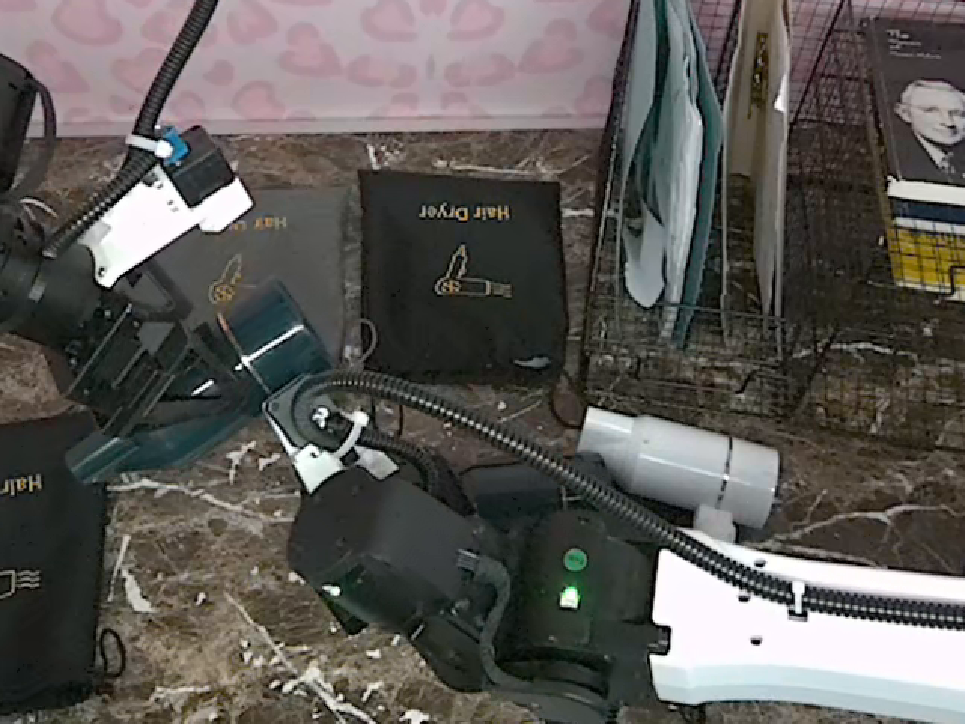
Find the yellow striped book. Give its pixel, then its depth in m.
(922, 235), 0.989 m
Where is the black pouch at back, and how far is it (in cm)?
(447, 259), 111.9 cm
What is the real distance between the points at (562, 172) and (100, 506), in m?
0.576
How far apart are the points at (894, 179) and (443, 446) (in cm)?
43.1
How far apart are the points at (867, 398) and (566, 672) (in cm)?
64.3
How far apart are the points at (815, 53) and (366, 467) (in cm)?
68.4
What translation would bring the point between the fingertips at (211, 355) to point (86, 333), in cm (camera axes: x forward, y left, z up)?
-8.6, 5.2, 2.2
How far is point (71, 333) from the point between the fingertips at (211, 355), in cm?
10.8
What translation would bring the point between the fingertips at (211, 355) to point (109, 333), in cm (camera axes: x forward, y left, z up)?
-10.2, 3.7, 2.3
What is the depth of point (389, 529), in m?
0.500
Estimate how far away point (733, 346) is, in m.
1.054
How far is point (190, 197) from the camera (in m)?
0.592
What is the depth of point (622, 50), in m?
1.118
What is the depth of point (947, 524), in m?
0.943
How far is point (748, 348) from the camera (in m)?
1.058
